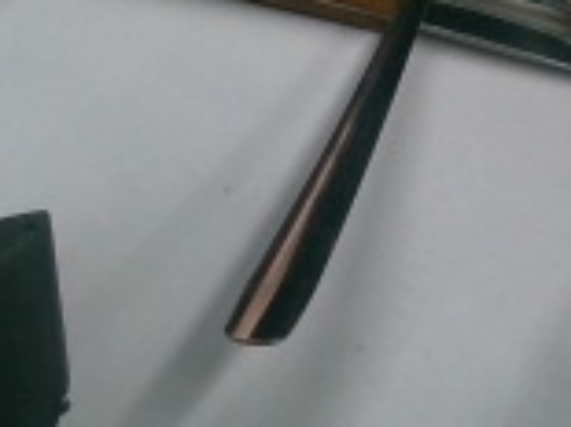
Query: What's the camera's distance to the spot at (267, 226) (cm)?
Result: 15.2 cm
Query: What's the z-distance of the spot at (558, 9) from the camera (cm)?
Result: 18.4 cm
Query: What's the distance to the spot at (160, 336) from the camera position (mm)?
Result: 138 mm
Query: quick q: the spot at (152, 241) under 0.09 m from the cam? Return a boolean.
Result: False
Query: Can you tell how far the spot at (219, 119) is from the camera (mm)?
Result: 166 mm
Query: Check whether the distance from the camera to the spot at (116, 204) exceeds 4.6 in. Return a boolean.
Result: True
